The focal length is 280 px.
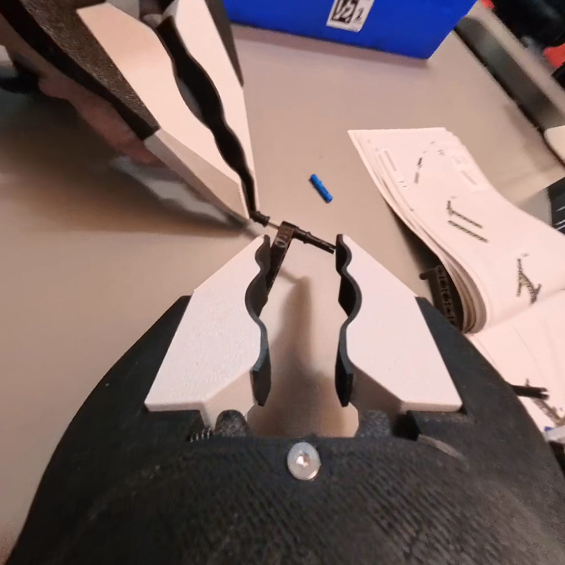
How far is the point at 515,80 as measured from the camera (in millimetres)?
375

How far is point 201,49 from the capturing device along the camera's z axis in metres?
0.127

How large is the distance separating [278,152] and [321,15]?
173 millimetres

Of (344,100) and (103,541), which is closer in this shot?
(103,541)

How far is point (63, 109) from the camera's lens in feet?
0.583

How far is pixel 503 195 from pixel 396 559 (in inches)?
12.91

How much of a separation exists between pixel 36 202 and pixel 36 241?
23 mm

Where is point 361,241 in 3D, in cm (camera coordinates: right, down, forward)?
(5.8, -3.1, 19.9)

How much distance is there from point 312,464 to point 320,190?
18.1cm

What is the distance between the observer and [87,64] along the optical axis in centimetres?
9.8

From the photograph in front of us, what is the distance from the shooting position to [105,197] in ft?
0.540

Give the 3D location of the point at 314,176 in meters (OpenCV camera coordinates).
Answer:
(0.025, -0.080, 0.203)

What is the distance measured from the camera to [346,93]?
259 mm

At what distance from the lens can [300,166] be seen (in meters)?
0.210

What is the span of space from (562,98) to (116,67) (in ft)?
2.055

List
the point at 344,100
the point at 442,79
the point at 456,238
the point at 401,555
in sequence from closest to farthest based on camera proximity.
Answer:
1. the point at 401,555
2. the point at 456,238
3. the point at 344,100
4. the point at 442,79

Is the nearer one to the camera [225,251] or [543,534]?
[543,534]

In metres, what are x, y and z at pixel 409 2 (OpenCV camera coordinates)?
(0.129, -0.283, 0.257)

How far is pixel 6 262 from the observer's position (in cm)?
14.2

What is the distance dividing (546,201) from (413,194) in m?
0.183

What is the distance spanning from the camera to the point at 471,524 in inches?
1.70

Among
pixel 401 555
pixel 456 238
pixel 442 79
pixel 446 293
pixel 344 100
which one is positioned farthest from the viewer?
pixel 442 79
